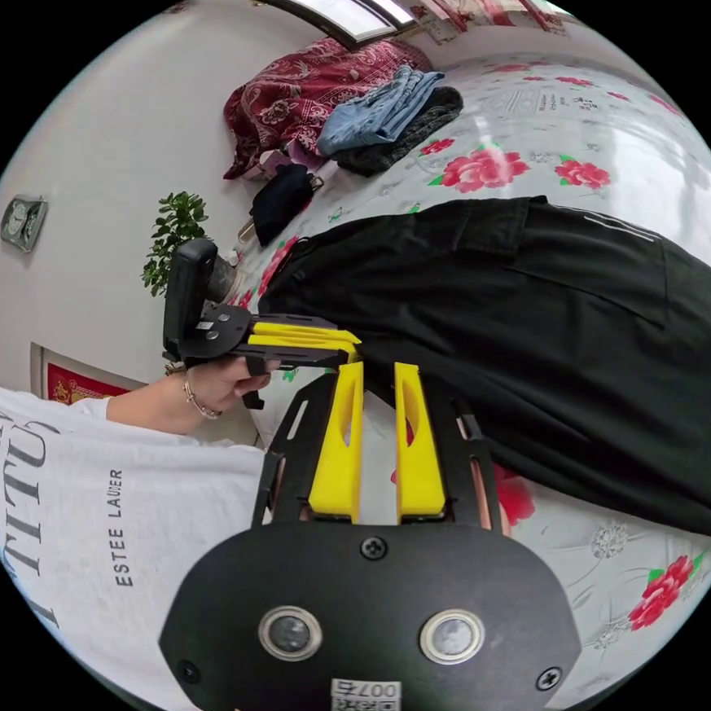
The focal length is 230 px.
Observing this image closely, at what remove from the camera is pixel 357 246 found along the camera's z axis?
36.4 centimetres

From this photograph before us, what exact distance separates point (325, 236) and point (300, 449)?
467 mm

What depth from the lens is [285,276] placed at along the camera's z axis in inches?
18.19

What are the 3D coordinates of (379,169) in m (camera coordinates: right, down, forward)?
(0.056, -0.486, 0.491)

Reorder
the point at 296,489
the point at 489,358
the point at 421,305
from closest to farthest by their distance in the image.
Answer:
the point at 296,489 < the point at 489,358 < the point at 421,305

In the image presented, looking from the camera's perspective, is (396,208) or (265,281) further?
(265,281)

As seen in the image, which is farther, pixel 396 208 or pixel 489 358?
pixel 396 208

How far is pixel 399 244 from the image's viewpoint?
314mm

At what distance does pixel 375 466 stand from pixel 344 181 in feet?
2.554

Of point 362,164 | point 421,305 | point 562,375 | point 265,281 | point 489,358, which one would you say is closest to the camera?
point 562,375

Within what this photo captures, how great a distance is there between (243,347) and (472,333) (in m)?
0.211

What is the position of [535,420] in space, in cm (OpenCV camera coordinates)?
(14.2, 4.9, 14.3)

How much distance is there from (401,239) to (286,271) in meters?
0.268

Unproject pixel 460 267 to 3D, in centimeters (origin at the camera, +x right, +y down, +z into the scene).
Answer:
(12.0, -10.3, 23.9)

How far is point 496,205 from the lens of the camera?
21.4cm

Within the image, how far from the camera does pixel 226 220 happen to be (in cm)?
115.0

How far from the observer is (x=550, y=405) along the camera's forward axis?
0.142 m

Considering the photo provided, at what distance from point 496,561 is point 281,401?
15.71 inches

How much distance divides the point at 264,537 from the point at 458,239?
310 millimetres

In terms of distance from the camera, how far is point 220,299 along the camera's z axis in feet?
3.055

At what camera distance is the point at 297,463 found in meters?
0.069

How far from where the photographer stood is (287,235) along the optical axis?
734mm

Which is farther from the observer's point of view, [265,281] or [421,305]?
[265,281]
